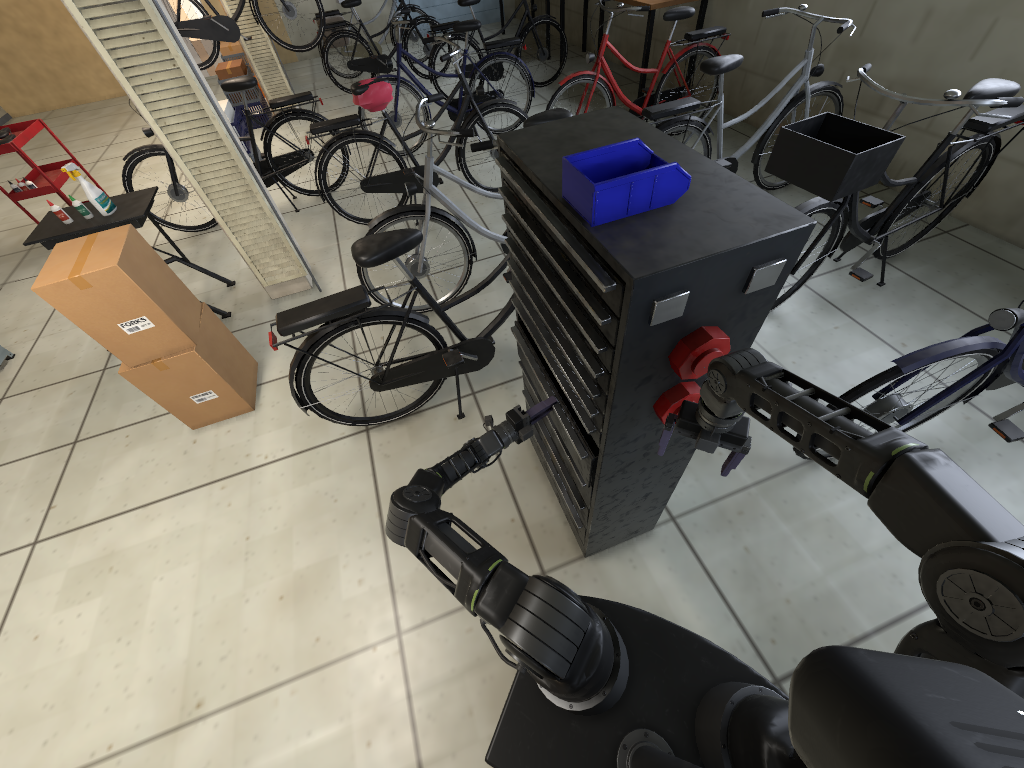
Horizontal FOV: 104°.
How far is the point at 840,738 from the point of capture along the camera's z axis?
0.14 meters

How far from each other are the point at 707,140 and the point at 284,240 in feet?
9.52

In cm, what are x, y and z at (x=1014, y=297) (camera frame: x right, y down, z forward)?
(290.4, -50.0, 232.8)

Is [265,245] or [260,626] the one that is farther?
[265,245]

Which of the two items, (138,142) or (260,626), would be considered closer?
(260,626)

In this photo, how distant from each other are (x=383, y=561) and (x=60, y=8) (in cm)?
1031.0

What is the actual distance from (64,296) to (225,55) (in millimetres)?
6587

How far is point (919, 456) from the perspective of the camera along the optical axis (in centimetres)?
38.7

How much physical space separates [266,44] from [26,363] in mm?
4482

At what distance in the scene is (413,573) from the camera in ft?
5.51

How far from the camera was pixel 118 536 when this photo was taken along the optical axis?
74.89 inches

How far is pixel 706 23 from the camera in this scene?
4.19 meters

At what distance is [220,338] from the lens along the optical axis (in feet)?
7.22

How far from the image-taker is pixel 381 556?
173.4 centimetres

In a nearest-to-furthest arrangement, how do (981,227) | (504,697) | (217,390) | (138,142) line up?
(504,697), (217,390), (981,227), (138,142)

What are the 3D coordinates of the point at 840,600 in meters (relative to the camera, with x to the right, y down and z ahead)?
(1.211, 0.798, 1.485)

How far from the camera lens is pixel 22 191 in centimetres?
329.6

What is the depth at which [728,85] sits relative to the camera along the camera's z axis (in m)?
4.18

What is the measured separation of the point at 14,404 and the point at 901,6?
250.95 inches

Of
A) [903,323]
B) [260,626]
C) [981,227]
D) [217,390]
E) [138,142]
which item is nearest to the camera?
[260,626]

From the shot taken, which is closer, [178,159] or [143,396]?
[178,159]

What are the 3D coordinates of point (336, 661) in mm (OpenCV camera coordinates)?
(-657, 1039, 1508)

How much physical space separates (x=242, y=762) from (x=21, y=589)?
4.560ft
